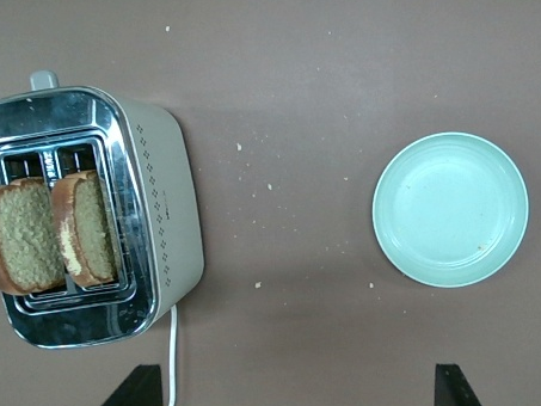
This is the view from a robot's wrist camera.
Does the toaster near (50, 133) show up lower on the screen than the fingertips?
No.
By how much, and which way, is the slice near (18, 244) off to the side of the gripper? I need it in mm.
265 millimeters left.
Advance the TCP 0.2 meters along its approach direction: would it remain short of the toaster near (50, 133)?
Yes.
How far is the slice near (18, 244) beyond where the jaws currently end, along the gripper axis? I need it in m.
About 0.243 meters.
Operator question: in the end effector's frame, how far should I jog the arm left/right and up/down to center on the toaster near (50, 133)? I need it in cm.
24.5 centimeters left, 9.9 centimeters up.
